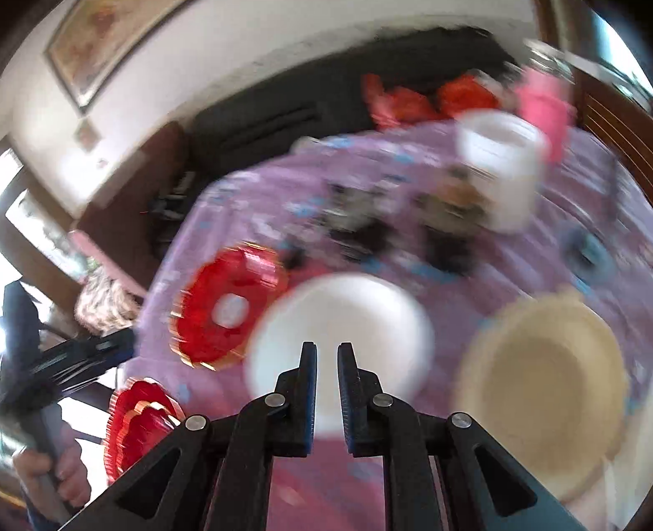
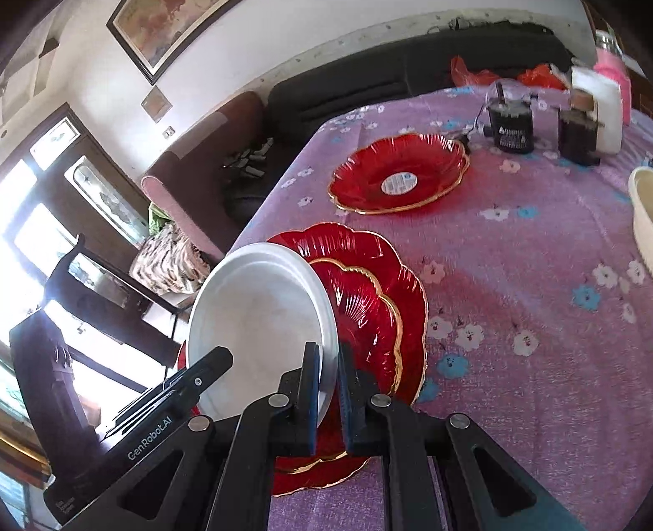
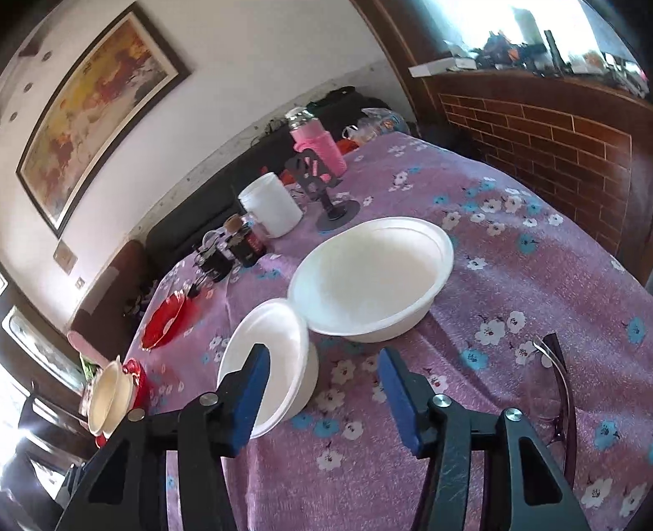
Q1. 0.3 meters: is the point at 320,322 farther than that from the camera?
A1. Nope

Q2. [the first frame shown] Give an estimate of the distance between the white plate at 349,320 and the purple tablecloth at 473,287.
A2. 0.117 meters

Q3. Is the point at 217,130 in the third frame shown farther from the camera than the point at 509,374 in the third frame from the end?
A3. Yep

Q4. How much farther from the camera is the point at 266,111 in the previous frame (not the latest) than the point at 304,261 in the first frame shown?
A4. 1.121 meters

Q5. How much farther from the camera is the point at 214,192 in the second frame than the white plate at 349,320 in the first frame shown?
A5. 0.959 meters

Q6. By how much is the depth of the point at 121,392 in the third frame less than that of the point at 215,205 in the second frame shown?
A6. 0.926 meters

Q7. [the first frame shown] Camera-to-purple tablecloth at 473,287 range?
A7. 0.204 meters

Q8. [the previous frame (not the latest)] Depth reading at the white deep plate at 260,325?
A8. 0.179 meters

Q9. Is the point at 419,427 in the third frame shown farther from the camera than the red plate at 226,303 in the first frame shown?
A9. Nope

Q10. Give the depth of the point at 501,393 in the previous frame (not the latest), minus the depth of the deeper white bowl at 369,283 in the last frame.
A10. -0.150 meters

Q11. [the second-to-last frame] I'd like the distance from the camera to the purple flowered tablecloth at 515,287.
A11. 0.148 meters

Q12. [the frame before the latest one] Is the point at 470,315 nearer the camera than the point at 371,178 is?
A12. Yep

